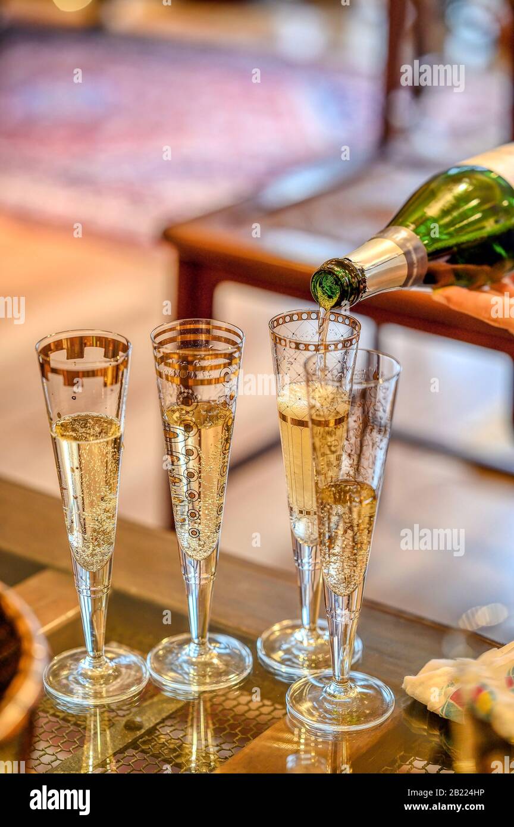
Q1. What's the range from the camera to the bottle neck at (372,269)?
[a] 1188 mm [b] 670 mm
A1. [a] 1188 mm

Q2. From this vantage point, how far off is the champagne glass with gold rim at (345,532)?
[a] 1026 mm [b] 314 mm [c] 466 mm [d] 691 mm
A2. [a] 1026 mm

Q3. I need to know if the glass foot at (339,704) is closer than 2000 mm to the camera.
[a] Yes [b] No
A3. [a] Yes

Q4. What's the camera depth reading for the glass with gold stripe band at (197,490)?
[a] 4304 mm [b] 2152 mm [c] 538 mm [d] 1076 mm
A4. [d] 1076 mm

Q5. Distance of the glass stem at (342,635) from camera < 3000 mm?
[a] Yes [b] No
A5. [a] Yes

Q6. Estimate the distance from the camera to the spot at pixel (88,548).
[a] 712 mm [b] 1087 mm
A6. [b] 1087 mm

